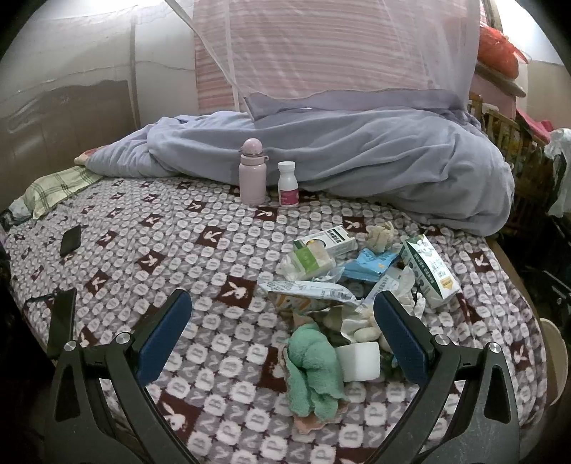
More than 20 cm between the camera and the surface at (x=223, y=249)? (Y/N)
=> Y
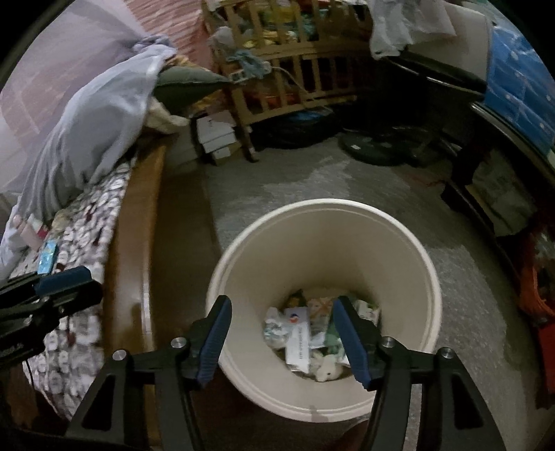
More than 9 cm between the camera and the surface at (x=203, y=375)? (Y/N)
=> N
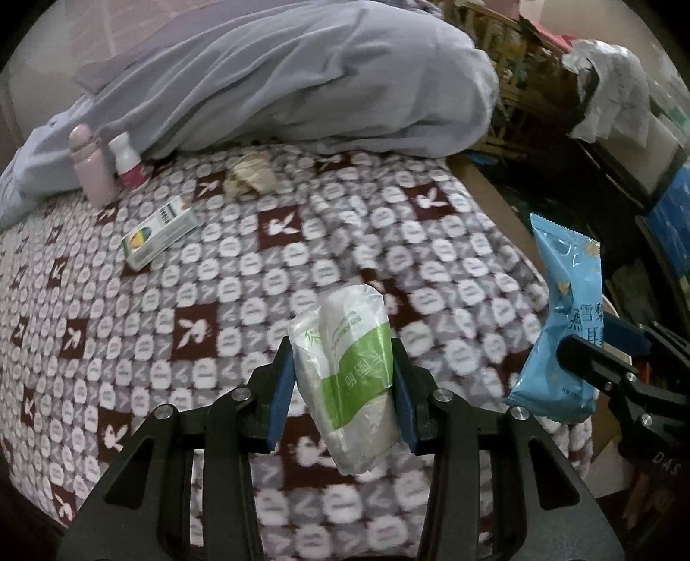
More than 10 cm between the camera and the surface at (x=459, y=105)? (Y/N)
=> Y
